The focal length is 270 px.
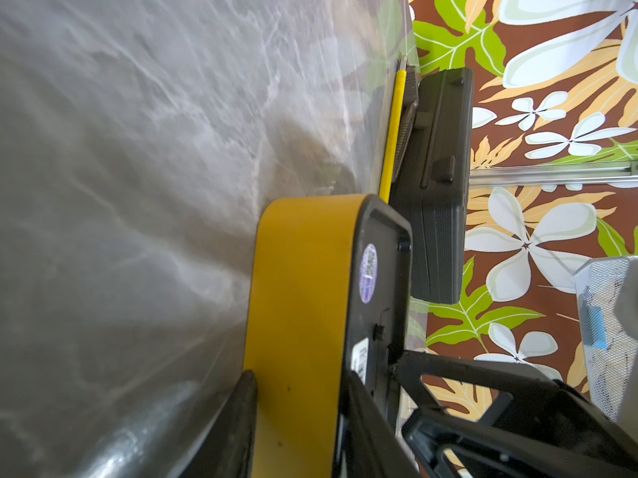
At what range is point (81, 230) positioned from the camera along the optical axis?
54 millimetres

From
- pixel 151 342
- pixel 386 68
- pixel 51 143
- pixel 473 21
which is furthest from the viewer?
pixel 473 21

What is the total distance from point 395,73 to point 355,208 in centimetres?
24.6

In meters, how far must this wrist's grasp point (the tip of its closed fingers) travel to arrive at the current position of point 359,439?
0.030

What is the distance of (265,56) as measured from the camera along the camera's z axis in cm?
10.2

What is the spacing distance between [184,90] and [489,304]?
746 millimetres

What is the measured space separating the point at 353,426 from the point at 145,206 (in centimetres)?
7.9

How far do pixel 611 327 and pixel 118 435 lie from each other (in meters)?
0.691

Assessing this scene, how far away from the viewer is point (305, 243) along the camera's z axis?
0.091m

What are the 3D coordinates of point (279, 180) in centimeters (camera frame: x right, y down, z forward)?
(-1.8, -2.4, 11.5)

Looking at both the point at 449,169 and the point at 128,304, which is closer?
the point at 128,304

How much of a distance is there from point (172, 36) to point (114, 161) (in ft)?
0.121

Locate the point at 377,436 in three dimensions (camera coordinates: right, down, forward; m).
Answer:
(0.014, 0.045, 0.067)

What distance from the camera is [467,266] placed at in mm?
695

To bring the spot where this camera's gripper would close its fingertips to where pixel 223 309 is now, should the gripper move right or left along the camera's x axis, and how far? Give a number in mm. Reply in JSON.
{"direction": "left", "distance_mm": 25}

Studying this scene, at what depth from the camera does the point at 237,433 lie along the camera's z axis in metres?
0.067

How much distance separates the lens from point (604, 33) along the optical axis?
0.362 meters

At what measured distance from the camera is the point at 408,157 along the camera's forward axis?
28.8 cm

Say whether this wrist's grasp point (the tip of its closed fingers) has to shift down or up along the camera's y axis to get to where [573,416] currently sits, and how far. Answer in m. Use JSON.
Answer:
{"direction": "down", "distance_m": 0.030}

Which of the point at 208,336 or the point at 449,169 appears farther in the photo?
the point at 449,169

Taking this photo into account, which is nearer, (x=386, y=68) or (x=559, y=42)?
(x=386, y=68)

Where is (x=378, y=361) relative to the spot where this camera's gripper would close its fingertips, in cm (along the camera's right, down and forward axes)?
(3.9, 1.1, 5.1)

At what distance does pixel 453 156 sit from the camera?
0.261m

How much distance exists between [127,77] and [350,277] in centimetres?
7.6

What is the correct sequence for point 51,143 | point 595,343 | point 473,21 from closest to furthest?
point 51,143, point 473,21, point 595,343

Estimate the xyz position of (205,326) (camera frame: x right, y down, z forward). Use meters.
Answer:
(-0.037, 0.027, 0.085)

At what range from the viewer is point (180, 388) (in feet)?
0.256
